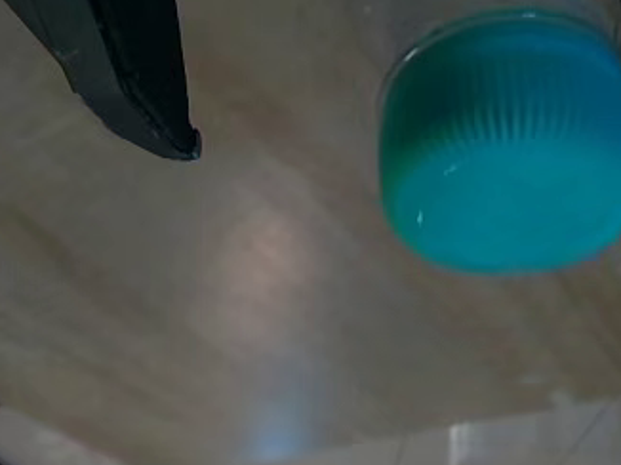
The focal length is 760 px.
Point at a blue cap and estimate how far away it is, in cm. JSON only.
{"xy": [515, 141], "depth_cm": 8.1}
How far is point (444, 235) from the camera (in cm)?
8.9
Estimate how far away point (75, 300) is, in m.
0.531
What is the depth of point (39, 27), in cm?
7.5
